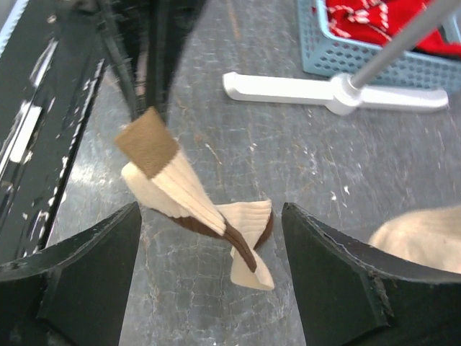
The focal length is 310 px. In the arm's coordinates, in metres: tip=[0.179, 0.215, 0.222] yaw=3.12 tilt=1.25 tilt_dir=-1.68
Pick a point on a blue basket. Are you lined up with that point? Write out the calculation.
Blue basket: pixel (336, 54)
Going straight down, the gripper lands at: (202, 217)
Gap right in the picture ≈ 0.216 m
Gap up in the picture ≈ 0.271 m
Picture right, in the arm's axes = (cos(yaw), sin(yaw)) = (cos(3.12), sin(3.12)) = (-1.000, 0.022)
Picture up, in the arm's axes = (-sin(yaw), cos(yaw)) = (-0.022, -1.000)
Move = gap right × picture right + gap up × picture up = 0.216 × (-1.000, 0.022) + 0.271 × (-0.022, -1.000) = (-0.222, -0.266) m
Target = tip + move = (0.179, 0.215) + (-0.222, -0.266) = (-0.043, -0.051) m
Length of the move = √((-0.222)² + (-0.266)²) = 0.346 m
Lined up (within 0.02 m)? 0.346 ≥ 0.02, so no
